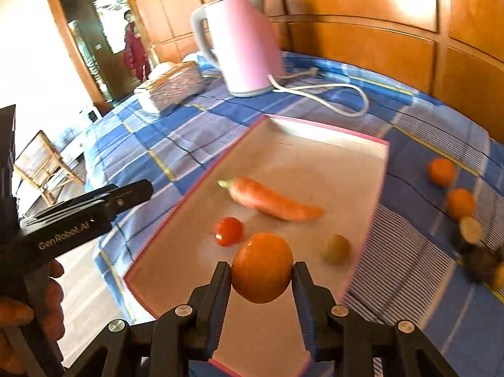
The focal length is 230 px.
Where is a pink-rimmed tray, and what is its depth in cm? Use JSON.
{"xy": [334, 168], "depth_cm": 27.4}
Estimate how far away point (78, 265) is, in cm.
97.8
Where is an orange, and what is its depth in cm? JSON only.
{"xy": [262, 265], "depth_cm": 11.0}
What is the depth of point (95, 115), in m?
1.703
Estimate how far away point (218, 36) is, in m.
0.373
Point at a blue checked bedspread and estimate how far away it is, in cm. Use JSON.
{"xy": [135, 140], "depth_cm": 47.3}
